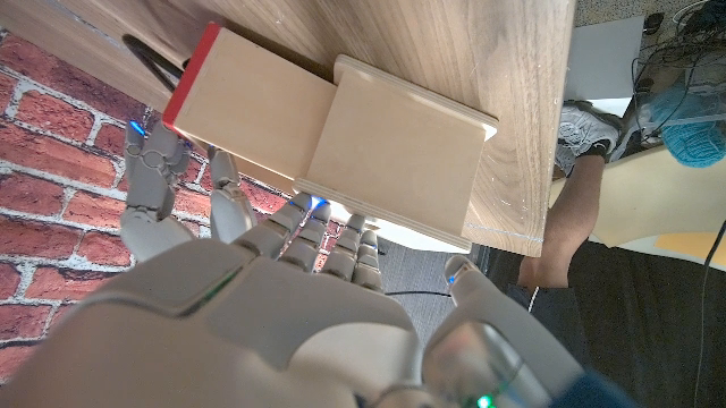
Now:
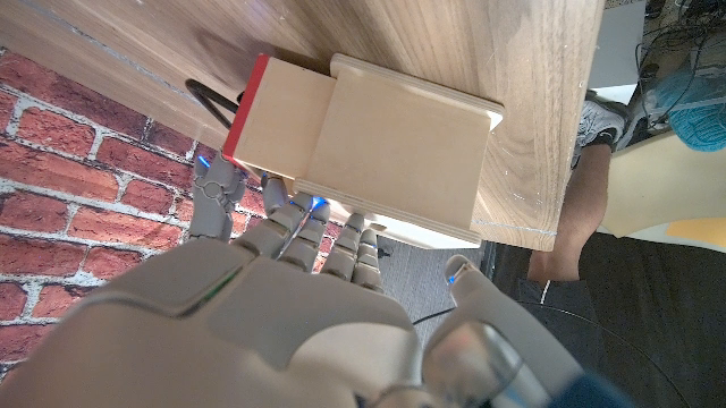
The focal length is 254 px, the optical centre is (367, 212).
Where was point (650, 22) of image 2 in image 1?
[648, 37]
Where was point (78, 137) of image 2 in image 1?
[77, 122]
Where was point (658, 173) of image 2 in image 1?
[649, 186]
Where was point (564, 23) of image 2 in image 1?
[536, 45]
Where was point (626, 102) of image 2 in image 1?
[621, 115]
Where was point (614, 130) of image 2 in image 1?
[608, 142]
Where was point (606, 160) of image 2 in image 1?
[599, 171]
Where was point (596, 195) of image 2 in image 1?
[588, 205]
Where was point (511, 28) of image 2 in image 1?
[489, 47]
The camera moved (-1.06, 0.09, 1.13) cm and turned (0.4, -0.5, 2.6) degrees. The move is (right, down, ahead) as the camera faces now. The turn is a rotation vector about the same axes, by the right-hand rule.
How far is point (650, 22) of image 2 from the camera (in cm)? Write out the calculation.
In image 1: (648, 37)
Lens distortion: small, but non-square pixels can throw off triangulation
Depth ~ 96.5 cm
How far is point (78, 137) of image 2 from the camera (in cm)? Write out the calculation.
In image 1: (77, 122)
Lens distortion: small
With the camera's turn undone = (77, 122) rotated by (-0.4, 0.5, -2.6) degrees = (79, 138)
Shift in x = 79 - 78 = 1 px, too small to triangulate
Depth ~ 47.4 cm
